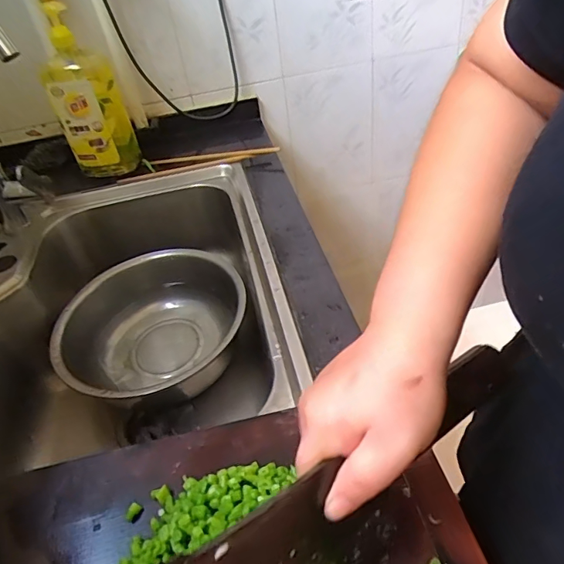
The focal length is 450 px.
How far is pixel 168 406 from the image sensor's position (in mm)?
649

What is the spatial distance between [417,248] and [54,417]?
65.2 centimetres

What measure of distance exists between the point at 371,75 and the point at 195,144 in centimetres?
42.6

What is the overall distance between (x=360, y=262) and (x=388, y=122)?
1.333ft

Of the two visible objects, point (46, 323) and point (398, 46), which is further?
point (398, 46)

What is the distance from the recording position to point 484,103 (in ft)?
0.908

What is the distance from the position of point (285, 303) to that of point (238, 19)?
651 mm

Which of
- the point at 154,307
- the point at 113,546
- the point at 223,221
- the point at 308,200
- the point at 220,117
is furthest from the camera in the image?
the point at 308,200

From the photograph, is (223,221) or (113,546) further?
(223,221)

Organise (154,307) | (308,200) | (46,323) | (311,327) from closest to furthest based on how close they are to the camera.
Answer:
1. (311,327)
2. (46,323)
3. (154,307)
4. (308,200)

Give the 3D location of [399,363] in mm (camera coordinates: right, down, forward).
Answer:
(62, 43, 234)

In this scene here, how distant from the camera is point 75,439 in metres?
0.713

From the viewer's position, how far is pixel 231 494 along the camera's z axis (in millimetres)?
318

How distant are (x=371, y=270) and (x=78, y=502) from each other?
1.092 m

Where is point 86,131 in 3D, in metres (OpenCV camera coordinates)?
(-0.348, -0.268, 0.809)

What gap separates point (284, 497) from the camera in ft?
0.732

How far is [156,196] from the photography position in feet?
2.710

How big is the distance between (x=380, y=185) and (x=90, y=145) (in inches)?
28.19

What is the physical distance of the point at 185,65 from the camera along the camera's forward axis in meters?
0.888

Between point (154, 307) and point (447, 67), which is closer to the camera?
point (154, 307)

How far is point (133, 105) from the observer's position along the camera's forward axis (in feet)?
2.964

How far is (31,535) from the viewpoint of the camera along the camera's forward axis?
331 millimetres

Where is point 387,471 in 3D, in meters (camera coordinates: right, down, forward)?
(0.052, 0.094, 0.222)
